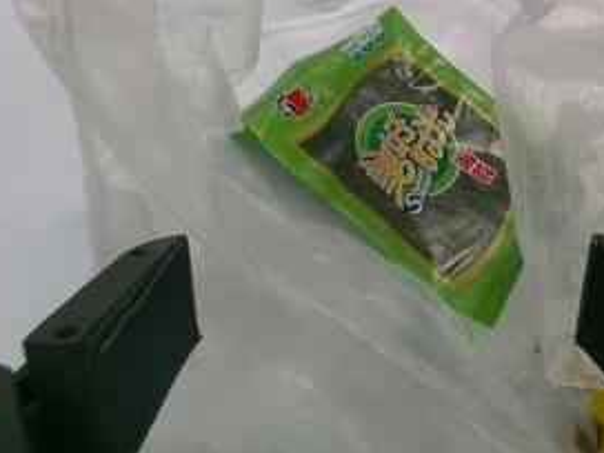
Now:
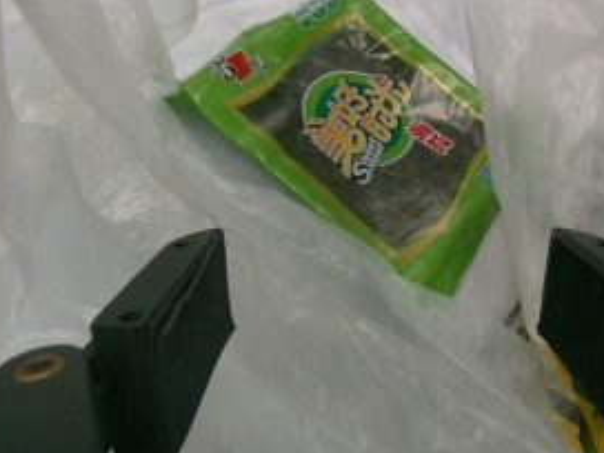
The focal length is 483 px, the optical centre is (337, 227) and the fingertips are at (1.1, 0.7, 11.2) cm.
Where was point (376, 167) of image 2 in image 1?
[426, 198]
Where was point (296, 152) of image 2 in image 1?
[353, 184]
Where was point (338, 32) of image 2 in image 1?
[385, 63]
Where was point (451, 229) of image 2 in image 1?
[498, 257]
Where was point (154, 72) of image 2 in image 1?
[226, 117]
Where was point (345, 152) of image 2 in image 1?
[397, 183]
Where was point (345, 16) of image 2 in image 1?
[391, 49]
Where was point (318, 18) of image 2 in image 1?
[367, 52]
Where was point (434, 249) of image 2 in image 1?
[483, 277]
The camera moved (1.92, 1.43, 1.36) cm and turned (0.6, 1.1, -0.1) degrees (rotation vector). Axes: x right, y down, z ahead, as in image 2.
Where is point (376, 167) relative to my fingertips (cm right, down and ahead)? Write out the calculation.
In image 1: (426, 198)
Lens distortion: small
With the camera's turn undone = (426, 198) rotated by (-0.6, -1.1, 0.1) degrees = (416, 203)
Shift in x = 416 − 376 = 40 px
Pixels from centre = 416 − 337 = 79 px
Depth = (focal length × move right − pixels from centre × move ahead) ÷ shift = (483 × 1.92 − 79 × 1.36) ÷ 40 = (927.36 − 107.44) ÷ 40 = 819.92 ÷ 40 = 20.5 cm
Right of the camera = (x − centre x) × depth ÷ focal length = (376 − 337) × 20.5 ÷ 483 = 1.7 cm
Down from the camera = (y − centre y) × depth ÷ focal length = (167 − 227) × 20.5 ÷ 483 = -2.5 cm
Offset = (right, down, depth) − fingertips = (1.7, -2.5, 20.5) − (1.1, 0.7, 11.2) = (0.6, -3.2, 9.3) cm
Is that point where the fingertips would close? no
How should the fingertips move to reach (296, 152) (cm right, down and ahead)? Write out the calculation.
In image 1: (353, 184)
Lens distortion: small
With the camera's turn undone = (353, 184) rotated by (-0.6, -1.1, 0.1) degrees = (344, 189)
Shift in x = 344 − 296 = 48 px
Pixels from centre = 344 − 337 = 7 px
Depth = (focal length × move right − pixels from centre × move ahead) ÷ shift = (483 × 1.92 − 7 × 1.36) ÷ 48 = (927.36 − 9.52) ÷ 48 = 917.84 ÷ 48 = 19.1 cm
Right of the camera = (x − centre x) × depth ÷ focal length = (296 − 337) × 19.1 ÷ 483 = -1.6 cm
Down from the camera = (y − centre y) × depth ÷ focal length = (152 − 227) × 19.1 ÷ 483 = -3.0 cm
Offset = (right, down, depth) − fingertips = (-1.6, -3.0, 19.1) − (1.1, 0.7, 11.2) = (-2.7, -3.7, 7.9) cm
Is that point where the fingertips would close? no
